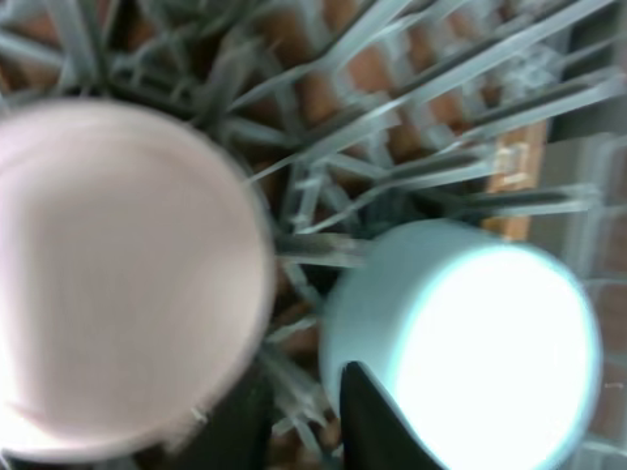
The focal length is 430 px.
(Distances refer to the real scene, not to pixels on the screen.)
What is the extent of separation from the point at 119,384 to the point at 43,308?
29 millimetres

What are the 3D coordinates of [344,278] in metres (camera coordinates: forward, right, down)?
(0.209, 0.015, 0.021)

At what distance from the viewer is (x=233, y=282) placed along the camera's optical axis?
13.1 centimetres

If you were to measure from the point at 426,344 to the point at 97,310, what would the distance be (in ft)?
0.36

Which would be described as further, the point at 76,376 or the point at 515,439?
the point at 515,439

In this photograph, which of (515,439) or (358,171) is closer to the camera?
(515,439)

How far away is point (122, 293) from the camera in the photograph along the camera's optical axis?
11.8 cm

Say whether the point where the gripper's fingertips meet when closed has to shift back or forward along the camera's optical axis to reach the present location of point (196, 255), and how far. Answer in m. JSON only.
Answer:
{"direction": "forward", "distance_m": 0.031}

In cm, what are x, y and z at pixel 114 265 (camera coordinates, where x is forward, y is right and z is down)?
(11.7, -5.6, 0.9)

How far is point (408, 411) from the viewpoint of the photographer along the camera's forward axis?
6.02 inches

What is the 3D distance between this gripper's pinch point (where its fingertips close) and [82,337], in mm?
62

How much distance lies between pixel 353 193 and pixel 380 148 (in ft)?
0.10

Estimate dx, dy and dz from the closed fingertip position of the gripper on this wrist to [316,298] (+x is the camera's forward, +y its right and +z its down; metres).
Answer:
(0.129, 0.006, -0.001)

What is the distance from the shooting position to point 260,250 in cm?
13.7

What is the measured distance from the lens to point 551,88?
0.904ft

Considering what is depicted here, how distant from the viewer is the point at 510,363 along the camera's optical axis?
16.7 cm

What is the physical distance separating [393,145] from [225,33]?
0.11 meters

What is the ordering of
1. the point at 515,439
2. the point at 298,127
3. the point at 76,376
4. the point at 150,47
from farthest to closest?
the point at 298,127 → the point at 150,47 → the point at 515,439 → the point at 76,376

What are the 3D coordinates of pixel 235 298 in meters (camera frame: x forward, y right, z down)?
(0.131, -0.024, 0.020)

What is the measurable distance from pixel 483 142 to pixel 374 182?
0.08m

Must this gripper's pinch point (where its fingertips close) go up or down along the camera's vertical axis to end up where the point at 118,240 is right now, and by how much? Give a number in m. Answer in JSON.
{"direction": "up", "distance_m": 0.032}

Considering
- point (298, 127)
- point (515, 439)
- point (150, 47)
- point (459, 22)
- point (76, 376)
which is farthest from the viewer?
point (459, 22)

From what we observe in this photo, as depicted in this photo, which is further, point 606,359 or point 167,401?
point 606,359

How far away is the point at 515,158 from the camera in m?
0.27

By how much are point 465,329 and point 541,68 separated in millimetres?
206

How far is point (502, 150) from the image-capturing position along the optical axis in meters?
0.27

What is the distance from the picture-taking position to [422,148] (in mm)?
251
